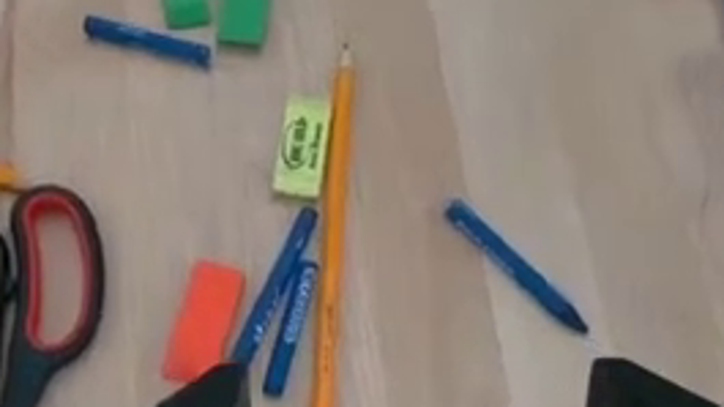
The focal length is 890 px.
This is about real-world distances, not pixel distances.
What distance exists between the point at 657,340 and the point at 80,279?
0.23 metres

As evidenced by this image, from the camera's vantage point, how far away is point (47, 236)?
1.128ft

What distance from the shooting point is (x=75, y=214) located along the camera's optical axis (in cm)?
34.1

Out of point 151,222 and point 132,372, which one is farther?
point 151,222

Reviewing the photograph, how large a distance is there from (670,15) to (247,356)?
0.863ft

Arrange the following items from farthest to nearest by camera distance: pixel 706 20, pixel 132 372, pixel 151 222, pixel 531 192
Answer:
pixel 706 20 > pixel 531 192 > pixel 151 222 > pixel 132 372

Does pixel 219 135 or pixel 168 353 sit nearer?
pixel 168 353

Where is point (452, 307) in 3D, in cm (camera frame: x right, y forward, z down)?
(3.6, 35.4, 4.2)

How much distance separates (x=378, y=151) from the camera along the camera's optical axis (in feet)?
1.25

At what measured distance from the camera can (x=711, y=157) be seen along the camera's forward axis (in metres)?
0.40

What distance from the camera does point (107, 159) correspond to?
0.36 metres

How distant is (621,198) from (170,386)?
20.6 centimetres

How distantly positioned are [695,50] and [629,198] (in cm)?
9.0

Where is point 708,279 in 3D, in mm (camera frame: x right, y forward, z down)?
(146, 375, 33)

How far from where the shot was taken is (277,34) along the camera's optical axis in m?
0.40

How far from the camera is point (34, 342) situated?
32.0 centimetres

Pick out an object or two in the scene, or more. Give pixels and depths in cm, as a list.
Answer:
- yellow eraser [304, 148]: 37.1 cm
- orange-red eraser [206, 318]: 33.4 cm

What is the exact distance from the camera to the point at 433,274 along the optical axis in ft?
1.18
